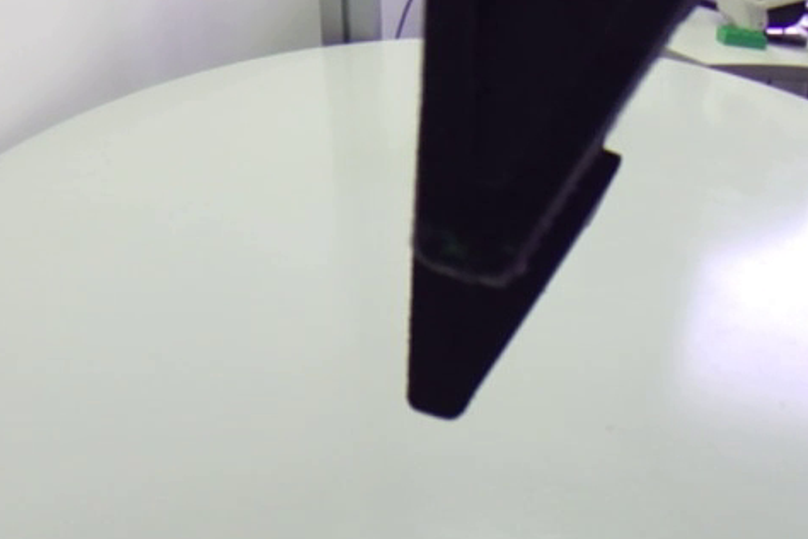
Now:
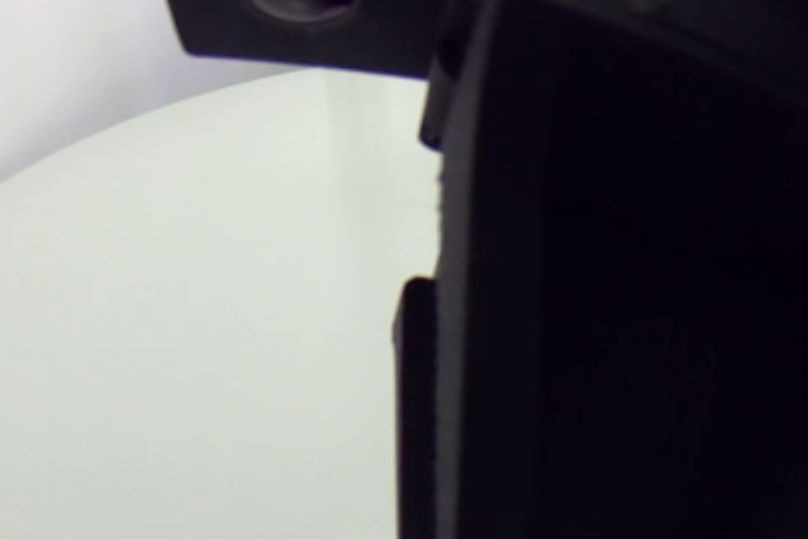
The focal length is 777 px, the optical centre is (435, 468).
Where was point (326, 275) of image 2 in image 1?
[322, 242]
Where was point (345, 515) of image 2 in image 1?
[337, 461]
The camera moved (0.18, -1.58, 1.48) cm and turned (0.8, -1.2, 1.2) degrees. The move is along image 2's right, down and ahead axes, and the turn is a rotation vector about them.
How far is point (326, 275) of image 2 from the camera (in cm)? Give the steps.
In image 1: (322, 242)
Lens distortion: too large to triangulate
Depth: about 43.1 cm
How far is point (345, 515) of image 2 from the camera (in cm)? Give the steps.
In image 1: (337, 461)
Lens distortion: small
Without the rotation = (337, 461) rotated by (-0.8, 1.2, -1.2) degrees = (353, 474)
Disparity in y = 474 - 515 = -41 px
Pixels from centre = 474 - 468 = 6 px
Depth = (focal length * move down - pixels from centre * move ahead) / disparity = (777 * (-1.58) - 6 * 1.48) / (-41) = (-1227.66 - 8.88) / (-41) = -1236.54 / (-41) = 30.2 cm
